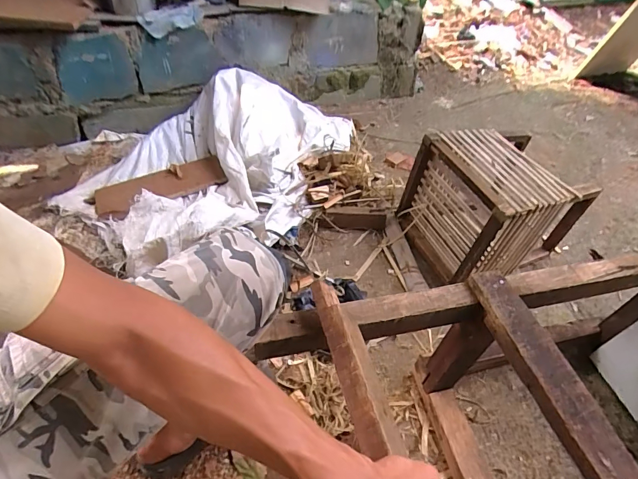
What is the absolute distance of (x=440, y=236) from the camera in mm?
1065

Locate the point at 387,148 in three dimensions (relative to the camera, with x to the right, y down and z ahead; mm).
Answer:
(269, -360, 1504)

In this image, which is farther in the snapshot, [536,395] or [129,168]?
[129,168]

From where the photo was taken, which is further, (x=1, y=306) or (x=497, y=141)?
(x=497, y=141)

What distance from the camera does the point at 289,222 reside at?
112.8cm

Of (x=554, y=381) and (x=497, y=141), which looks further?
(x=497, y=141)

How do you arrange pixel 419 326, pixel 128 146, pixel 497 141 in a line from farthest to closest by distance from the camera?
1. pixel 128 146
2. pixel 497 141
3. pixel 419 326

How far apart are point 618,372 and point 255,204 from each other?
0.970 m

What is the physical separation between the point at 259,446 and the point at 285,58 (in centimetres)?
151.2

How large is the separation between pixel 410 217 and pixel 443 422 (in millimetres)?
574

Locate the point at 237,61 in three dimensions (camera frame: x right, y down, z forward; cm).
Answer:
(-31.2, -68.2, 145.7)

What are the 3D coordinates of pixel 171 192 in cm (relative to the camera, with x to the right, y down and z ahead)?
(-45.1, -14.3, 116.9)

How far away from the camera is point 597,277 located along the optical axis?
64.0cm

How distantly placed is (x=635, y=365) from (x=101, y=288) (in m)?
1.011

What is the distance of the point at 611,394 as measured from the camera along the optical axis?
0.855m

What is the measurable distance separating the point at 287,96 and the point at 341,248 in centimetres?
68.3

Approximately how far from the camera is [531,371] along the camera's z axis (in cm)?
49.1

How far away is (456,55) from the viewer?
2.340 meters

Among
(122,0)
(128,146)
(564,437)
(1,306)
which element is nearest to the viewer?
(1,306)

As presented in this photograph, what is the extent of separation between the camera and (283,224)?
112.8 cm

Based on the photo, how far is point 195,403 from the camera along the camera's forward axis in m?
0.298

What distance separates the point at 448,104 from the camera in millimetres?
1881

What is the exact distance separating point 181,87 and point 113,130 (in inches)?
11.06
